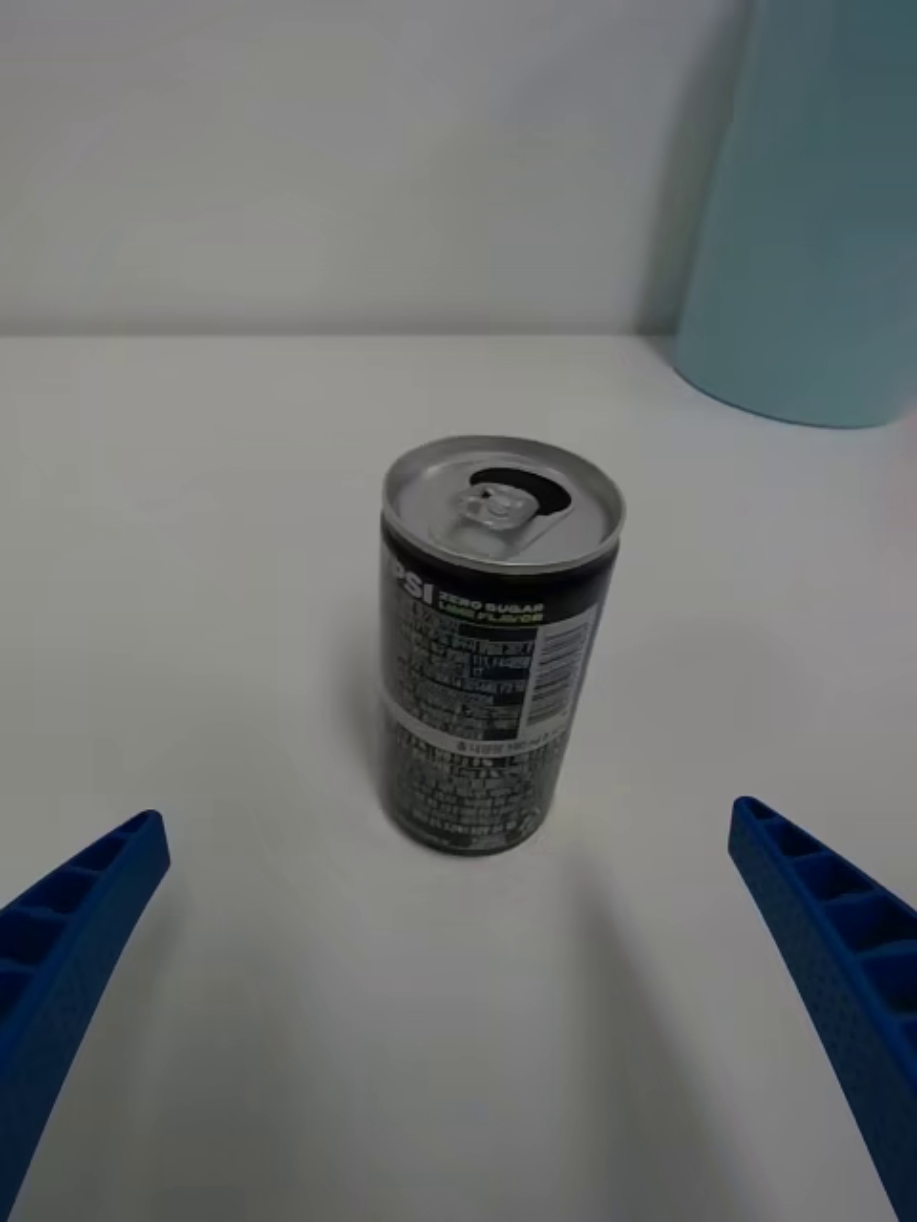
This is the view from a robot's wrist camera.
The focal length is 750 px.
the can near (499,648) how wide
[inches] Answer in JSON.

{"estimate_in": 1.9}

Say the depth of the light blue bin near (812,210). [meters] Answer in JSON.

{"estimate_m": 0.377}

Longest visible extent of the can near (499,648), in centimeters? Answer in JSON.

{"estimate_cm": 10.6}

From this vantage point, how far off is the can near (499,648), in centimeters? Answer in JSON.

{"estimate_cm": 15.2}

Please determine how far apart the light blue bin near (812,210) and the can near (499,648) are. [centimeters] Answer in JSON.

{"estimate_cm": 35.4}

